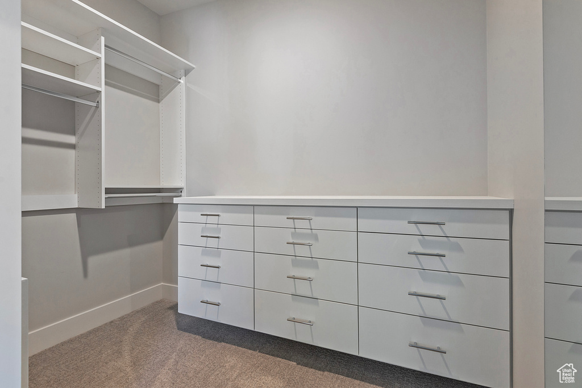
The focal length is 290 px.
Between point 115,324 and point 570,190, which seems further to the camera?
point 115,324

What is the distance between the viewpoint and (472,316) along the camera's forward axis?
1.31 m

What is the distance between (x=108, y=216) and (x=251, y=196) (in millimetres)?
1090

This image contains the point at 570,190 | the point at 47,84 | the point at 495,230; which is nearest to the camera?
the point at 570,190

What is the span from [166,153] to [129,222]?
669mm

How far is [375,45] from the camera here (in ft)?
6.32

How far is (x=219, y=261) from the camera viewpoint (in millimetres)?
1875

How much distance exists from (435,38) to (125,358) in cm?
265

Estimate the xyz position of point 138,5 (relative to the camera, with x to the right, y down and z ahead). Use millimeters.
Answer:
(-1276, -1573, 2459)

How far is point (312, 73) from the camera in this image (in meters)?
2.11

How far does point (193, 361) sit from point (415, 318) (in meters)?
1.25

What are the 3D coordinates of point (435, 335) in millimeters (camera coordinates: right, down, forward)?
(672, 657, 1366)

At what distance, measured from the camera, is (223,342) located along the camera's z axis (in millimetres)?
1921

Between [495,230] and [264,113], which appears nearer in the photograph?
[495,230]

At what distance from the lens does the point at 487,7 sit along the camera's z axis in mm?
1658

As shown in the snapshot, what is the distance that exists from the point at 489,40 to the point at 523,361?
5.28 feet

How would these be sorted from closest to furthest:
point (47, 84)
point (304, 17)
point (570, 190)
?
point (570, 190) < point (47, 84) < point (304, 17)

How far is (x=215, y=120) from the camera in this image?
246 centimetres

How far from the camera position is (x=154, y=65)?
2395mm

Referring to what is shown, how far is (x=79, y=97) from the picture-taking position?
6.47 feet

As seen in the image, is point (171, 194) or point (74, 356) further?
point (171, 194)

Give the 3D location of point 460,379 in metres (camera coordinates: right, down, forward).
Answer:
(0.76, 0.84, 1.33)

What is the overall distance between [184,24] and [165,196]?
1536mm
